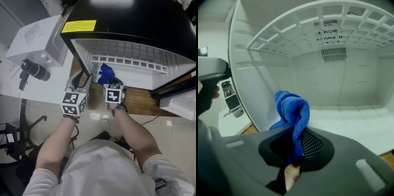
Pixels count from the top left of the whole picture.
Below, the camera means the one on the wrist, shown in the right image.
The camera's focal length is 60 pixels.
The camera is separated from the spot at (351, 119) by 0.114 m.
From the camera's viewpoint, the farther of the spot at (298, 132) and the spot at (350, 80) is the spot at (350, 80).
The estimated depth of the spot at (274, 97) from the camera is 0.160 m.
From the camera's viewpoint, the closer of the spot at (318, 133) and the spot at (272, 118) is the spot at (318, 133).
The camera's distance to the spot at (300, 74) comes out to 0.235 m.
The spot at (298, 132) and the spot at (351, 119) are 0.141 m apart.
